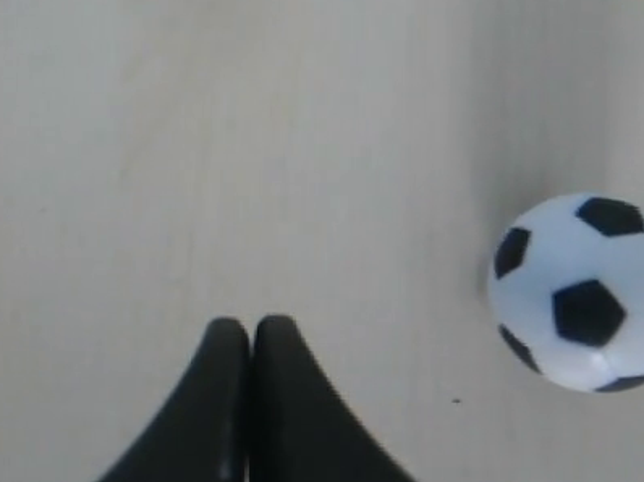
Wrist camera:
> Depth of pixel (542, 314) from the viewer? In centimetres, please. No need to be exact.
14
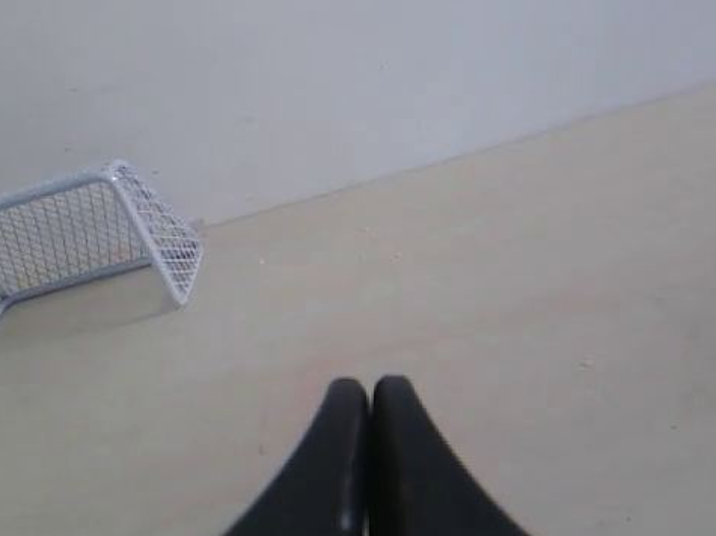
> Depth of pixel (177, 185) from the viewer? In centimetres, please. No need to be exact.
67
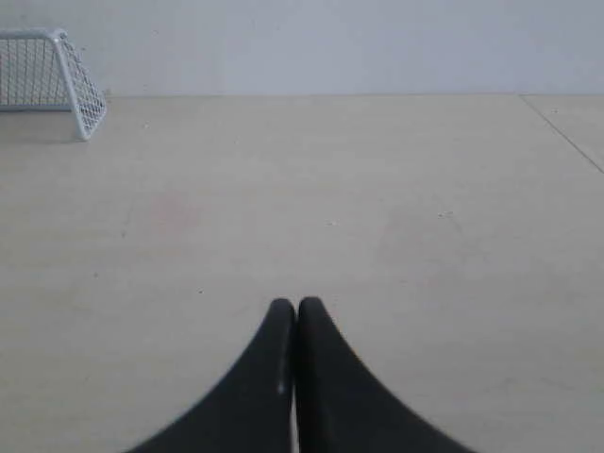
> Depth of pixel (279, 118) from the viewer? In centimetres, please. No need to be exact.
61
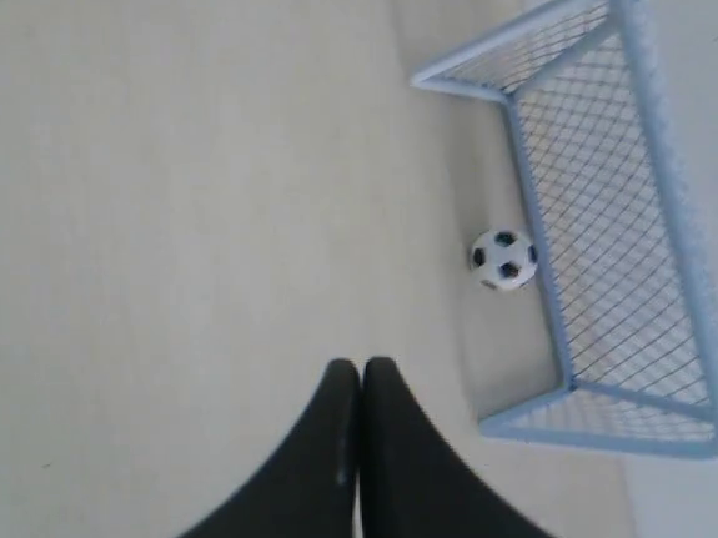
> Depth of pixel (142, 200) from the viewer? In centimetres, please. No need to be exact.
23
